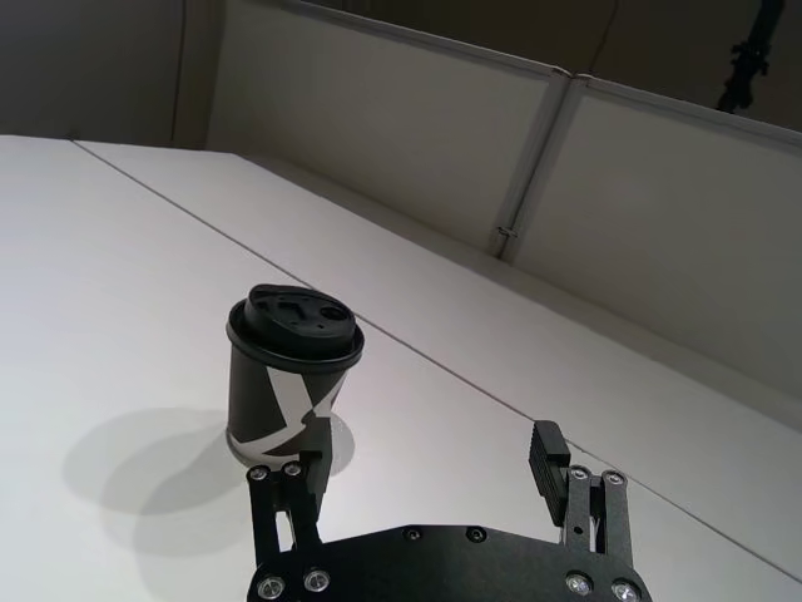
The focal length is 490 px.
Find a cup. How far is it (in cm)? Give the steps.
Location: (296, 339)
Endpoints: (231, 376), (345, 376)
Size in the image = 345 - 231 = 114 px
Physical size ≈ 6.7 cm
Depth = focal length × physical size / size in the image = 490 × 6.7 / 114 = 28.8 cm
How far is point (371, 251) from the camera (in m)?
0.74
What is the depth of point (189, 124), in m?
1.32
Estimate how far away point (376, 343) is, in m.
0.51
